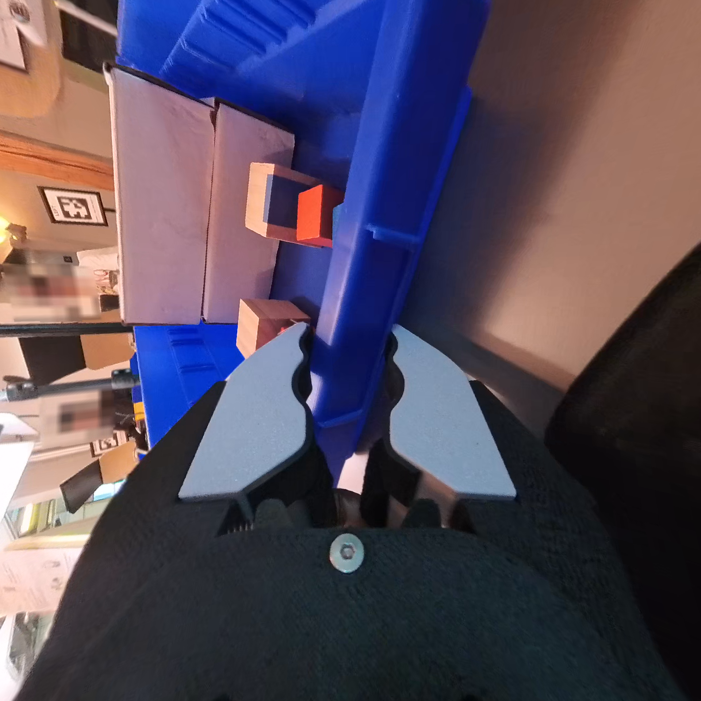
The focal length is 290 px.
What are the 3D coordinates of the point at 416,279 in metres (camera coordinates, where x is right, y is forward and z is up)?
(0.031, 0.139, 0.034)

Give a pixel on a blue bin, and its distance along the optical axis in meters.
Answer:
(383, 212), 0.092 meters

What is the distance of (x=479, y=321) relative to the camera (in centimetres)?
11.6

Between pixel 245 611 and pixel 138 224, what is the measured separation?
231 mm

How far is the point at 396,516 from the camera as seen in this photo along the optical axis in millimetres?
155

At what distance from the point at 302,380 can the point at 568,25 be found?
13.5cm

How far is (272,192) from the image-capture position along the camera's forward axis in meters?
0.161

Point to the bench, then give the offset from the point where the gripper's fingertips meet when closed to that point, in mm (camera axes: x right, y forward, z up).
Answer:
[569,171], offset (67, -54, 45)

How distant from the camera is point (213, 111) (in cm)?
18.0

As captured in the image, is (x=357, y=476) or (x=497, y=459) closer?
(x=497, y=459)

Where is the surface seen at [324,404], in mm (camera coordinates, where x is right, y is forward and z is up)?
(-11, 118, -22)

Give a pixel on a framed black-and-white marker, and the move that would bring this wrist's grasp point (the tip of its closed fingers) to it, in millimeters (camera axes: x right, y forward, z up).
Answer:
(74, 206), offset (-1901, 1882, 985)

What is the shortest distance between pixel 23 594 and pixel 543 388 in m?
1.140

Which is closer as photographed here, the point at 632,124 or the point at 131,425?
the point at 632,124

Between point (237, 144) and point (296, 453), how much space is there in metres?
0.210

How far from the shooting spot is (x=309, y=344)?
0.120m

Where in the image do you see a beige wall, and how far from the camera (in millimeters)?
(76, 114), 3223 millimeters

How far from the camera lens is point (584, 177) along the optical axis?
87 mm

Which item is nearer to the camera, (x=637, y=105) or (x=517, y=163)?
(x=637, y=105)

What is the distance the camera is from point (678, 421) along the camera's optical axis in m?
0.062

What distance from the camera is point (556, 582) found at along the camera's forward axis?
0.160ft
